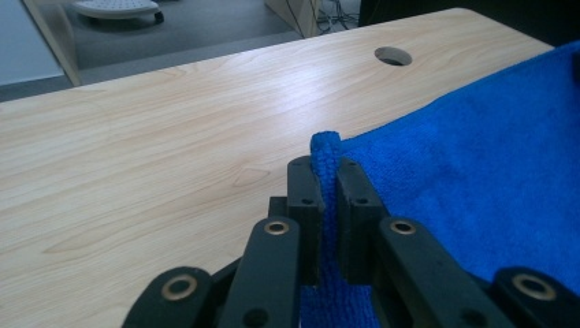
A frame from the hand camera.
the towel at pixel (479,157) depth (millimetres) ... 185
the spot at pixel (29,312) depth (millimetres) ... 163
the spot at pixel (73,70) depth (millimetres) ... 1210
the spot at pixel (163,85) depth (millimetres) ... 310
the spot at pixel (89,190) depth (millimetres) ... 218
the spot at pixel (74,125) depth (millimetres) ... 262
